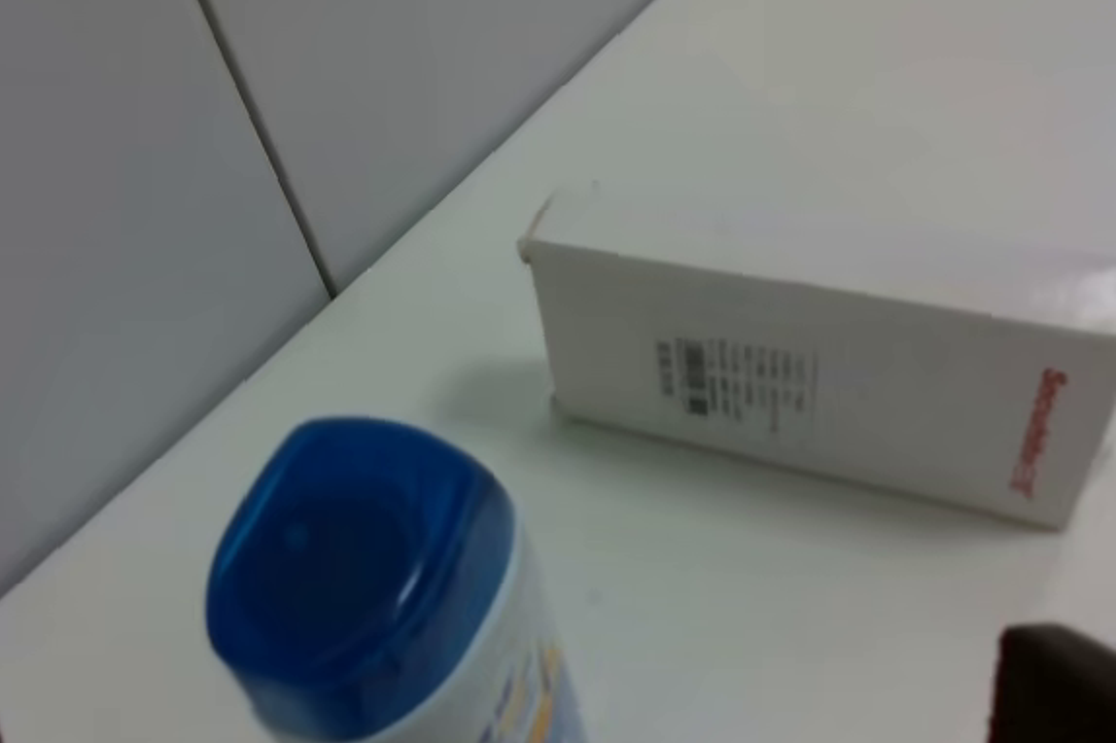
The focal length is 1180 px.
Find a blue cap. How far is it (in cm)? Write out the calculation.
Location: (362, 559)
Edges: (271, 726), (431, 437)
Size in the image = sqrt((431 - 271)^2 + (726 - 437)^2) = 330 px
Actual size: about 4.7 cm
Depth = focal length * actual size / size in the image = 1180 * 4.7 / 330 = 16.8 cm
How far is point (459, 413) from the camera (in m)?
0.36
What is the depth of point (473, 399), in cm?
36.8
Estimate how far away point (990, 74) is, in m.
0.43
